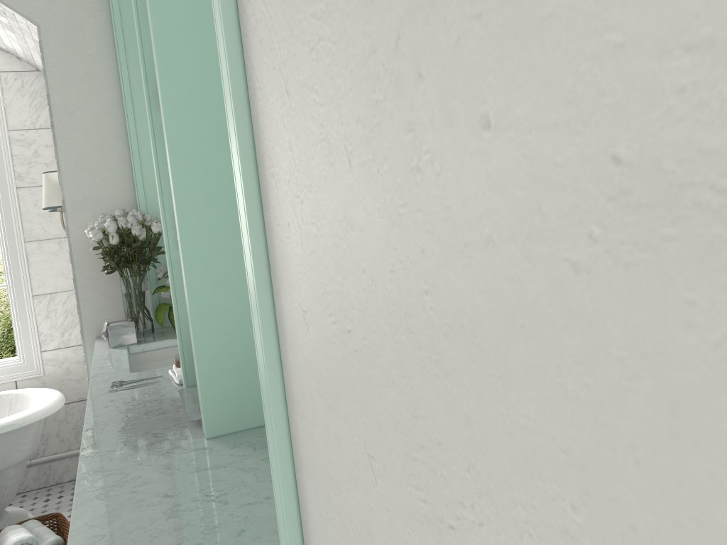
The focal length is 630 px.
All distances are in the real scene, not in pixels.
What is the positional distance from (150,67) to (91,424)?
105 cm

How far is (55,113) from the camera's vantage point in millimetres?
3193

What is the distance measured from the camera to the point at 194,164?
1514 mm

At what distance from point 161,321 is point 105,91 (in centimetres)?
123

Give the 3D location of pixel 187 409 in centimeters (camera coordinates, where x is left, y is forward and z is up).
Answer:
(48, 171, -45)

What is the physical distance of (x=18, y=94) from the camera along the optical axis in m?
4.19

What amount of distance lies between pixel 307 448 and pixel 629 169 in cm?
56

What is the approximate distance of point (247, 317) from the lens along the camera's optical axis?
157cm

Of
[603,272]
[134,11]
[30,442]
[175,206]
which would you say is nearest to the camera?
[603,272]

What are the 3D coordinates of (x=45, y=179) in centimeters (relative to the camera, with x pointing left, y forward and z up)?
(177, 350, 37)

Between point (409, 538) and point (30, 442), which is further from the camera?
point (30, 442)

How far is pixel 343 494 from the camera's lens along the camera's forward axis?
1.95 ft

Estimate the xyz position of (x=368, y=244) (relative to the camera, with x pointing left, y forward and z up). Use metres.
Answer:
(0.00, 0.46, 0.00)

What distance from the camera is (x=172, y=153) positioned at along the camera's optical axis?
1495 millimetres

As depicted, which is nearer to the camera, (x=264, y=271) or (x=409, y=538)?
(x=409, y=538)

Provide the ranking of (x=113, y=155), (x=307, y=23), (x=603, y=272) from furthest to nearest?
(x=113, y=155) → (x=307, y=23) → (x=603, y=272)

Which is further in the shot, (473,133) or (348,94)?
(348,94)

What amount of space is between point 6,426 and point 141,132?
169cm

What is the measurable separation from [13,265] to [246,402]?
3.34 meters

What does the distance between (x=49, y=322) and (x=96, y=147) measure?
5.37 ft

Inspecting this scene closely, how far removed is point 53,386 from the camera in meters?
4.30

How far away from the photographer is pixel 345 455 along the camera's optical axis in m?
0.57

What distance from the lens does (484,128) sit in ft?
0.99
